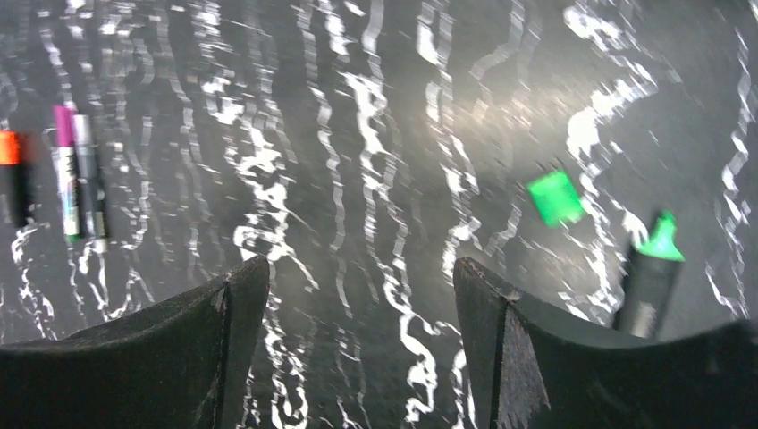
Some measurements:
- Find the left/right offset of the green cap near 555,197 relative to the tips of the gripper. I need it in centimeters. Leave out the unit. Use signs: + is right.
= 13
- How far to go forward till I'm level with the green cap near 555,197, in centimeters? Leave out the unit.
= 9
